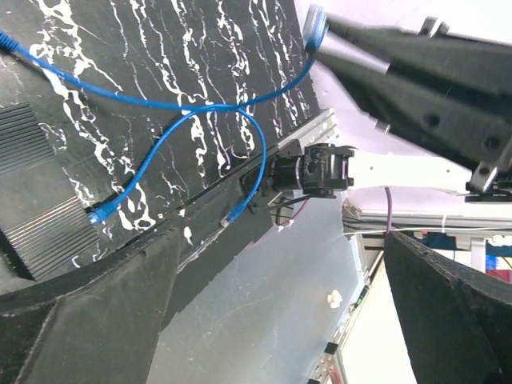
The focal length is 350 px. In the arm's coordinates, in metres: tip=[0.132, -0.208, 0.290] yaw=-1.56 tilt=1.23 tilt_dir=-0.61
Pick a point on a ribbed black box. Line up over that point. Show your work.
Ribbed black box: pixel (13, 182)
Spot straight below the gripper: (17, 215)
Offset right in the image ≈ -0.003 m
Offset up in the image ≈ 0.027 m
Image right, in the arm's axes = (cos(yaw), sin(yaw)) = (cos(-1.56), sin(-1.56)) = (0.011, -1.000)
Image up, in the arm's axes = (-sin(yaw), cos(yaw)) = (1.000, 0.011)
Move = offset right × image right + offset up × image up = -0.003 × (0.011, -1.000) + 0.027 × (1.000, 0.011) = (0.027, 0.003) m
New position = tip + move = (0.132, -0.208) + (0.027, 0.003) = (0.159, -0.205) m
Length of the move = √(0.027² + 0.003²) = 0.027 m
Already lined up (within 0.02 m)? 0.027 ≥ 0.02, so no
